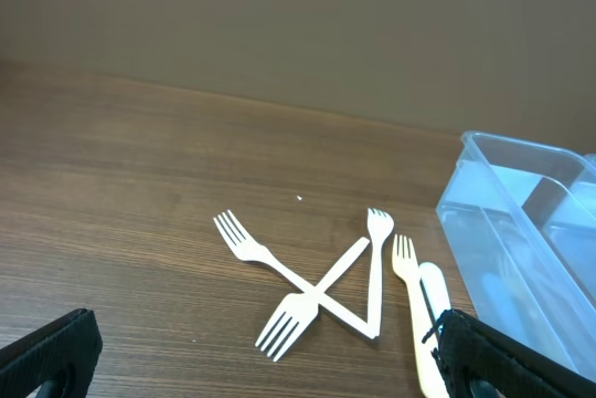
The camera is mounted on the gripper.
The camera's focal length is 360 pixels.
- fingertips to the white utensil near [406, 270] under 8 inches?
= Nope.
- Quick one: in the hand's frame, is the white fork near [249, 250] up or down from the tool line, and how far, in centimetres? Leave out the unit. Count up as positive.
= -11.3
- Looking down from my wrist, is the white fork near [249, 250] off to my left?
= Yep.
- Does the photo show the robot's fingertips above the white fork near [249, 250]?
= Nope.
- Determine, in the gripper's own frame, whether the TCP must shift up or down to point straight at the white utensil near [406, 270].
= down
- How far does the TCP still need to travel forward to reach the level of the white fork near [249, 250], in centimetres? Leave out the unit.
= 20.3
